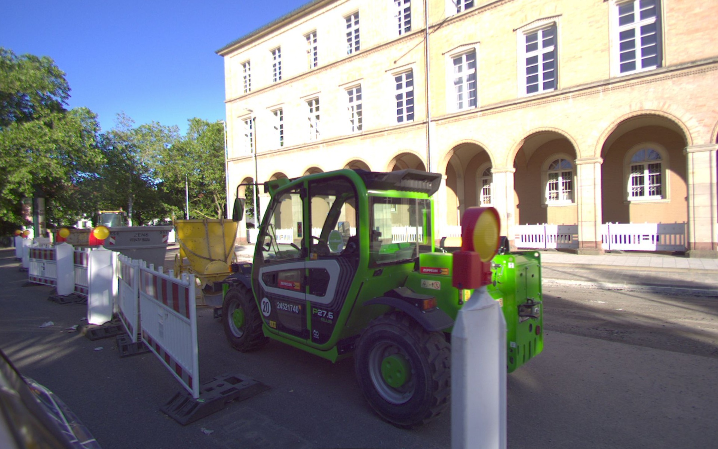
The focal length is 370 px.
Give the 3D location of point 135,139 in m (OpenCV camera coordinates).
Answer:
(-23.67, -8.82, 40.51)

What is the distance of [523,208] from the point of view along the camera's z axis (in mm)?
1325

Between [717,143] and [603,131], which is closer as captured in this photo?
[717,143]

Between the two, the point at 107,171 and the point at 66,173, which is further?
the point at 107,171

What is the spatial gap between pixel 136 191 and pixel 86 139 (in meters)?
9.74

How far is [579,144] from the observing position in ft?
53.4

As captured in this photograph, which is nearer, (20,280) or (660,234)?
(20,280)

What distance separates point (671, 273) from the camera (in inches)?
385

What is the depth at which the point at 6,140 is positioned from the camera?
2737 centimetres

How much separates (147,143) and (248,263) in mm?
44551

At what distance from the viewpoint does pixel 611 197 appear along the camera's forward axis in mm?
15514

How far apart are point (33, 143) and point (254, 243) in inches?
1226

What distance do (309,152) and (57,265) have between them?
14739mm

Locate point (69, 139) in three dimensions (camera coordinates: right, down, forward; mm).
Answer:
(-21973, -6283, 28897)

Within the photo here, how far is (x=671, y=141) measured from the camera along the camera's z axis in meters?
14.3

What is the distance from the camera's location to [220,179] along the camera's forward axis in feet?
146

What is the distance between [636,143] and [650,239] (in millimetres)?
4244

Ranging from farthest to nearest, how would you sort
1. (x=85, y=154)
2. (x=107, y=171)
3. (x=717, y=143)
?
(x=107, y=171)
(x=85, y=154)
(x=717, y=143)

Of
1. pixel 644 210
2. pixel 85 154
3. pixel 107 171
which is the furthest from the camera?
pixel 107 171

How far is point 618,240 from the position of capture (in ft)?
50.4

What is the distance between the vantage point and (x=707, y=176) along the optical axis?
1137 cm

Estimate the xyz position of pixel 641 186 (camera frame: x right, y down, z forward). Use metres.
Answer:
(11.67, -1.45, 15.14)

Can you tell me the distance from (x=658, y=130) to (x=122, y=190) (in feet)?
148
